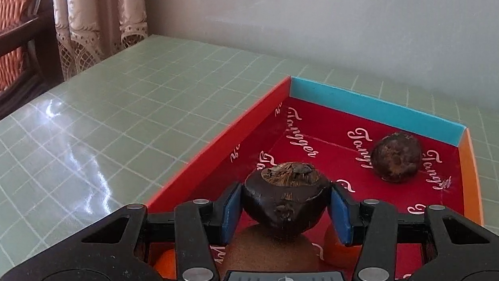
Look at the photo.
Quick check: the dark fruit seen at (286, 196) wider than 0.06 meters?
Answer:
No
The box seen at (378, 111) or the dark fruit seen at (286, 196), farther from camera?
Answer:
The box.
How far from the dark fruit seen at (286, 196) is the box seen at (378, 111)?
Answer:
It's about 0.150 meters.
